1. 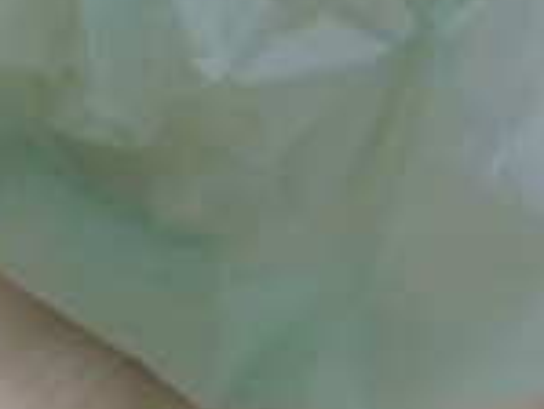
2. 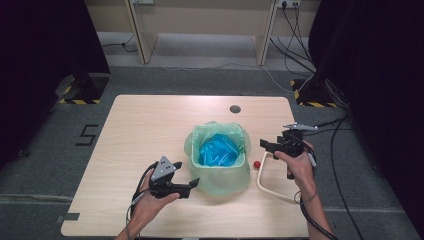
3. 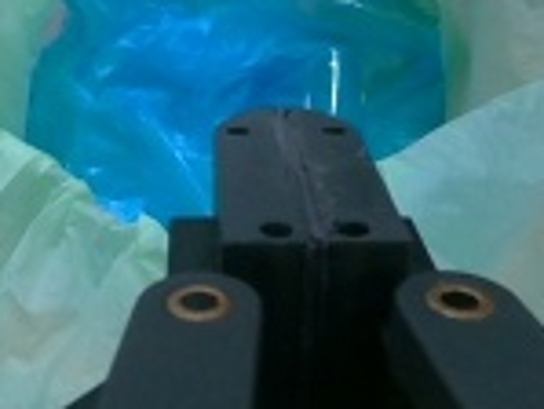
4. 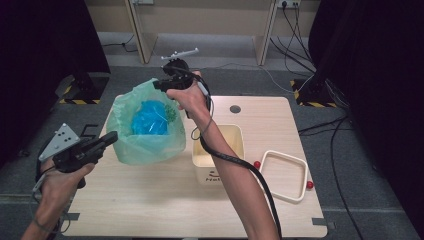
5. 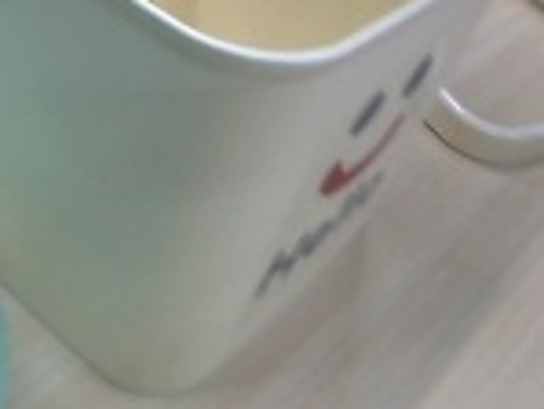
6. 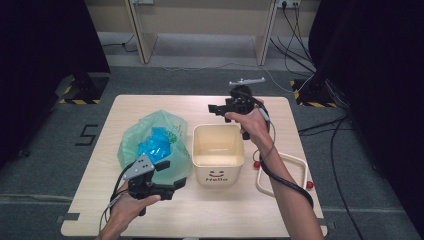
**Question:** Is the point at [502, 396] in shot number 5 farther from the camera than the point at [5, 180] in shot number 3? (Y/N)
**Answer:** Y

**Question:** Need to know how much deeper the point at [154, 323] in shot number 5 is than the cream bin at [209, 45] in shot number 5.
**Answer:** 84 millimeters

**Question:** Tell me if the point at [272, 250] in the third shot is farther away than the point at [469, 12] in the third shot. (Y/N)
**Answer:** N

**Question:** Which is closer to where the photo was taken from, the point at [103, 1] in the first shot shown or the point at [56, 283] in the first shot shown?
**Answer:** the point at [103, 1] in the first shot shown

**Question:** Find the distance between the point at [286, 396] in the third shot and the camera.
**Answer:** 87 millimeters

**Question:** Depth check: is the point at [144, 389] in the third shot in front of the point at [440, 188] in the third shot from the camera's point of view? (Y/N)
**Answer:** Y

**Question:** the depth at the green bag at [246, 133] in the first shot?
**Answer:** 105 millimeters

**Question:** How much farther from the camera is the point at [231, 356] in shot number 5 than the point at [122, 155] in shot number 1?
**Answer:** 149 millimeters

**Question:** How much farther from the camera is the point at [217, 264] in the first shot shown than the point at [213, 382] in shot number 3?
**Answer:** 70 millimeters

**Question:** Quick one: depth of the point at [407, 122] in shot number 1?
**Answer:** 108 millimeters

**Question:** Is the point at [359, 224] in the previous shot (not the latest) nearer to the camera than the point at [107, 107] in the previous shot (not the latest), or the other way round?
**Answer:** the point at [107, 107] in the previous shot (not the latest)

